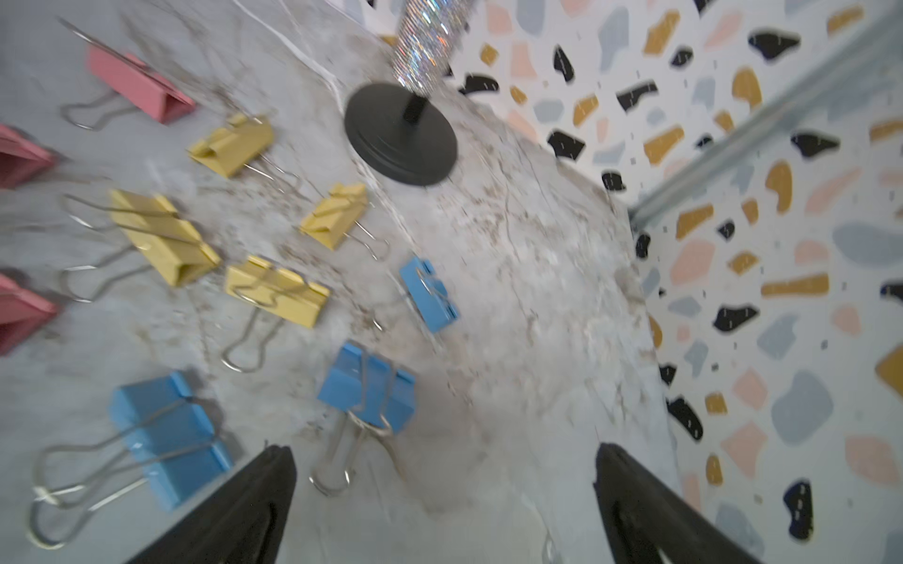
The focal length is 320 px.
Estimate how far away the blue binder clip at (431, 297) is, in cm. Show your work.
Physical size ≈ 5.0 cm
Opposite edges: (411, 260), (446, 325)
Size in pixels = sqrt((446 - 411)^2 + (325 - 260)^2) = 74 px
Depth = focal length * physical size / size in pixels = 320 * 5.0 / 74 = 21.6 cm
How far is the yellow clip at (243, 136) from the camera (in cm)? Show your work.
Physical size ≈ 5.1 cm
Opposite edges: (205, 165), (267, 119)
Size in pixels = sqrt((267 - 205)^2 + (165 - 119)^2) = 77 px
Depth = focal length * physical size / size in pixels = 320 * 5.1 / 77 = 21.2 cm
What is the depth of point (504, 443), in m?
0.219
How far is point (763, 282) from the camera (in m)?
0.349
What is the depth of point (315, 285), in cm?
20.3
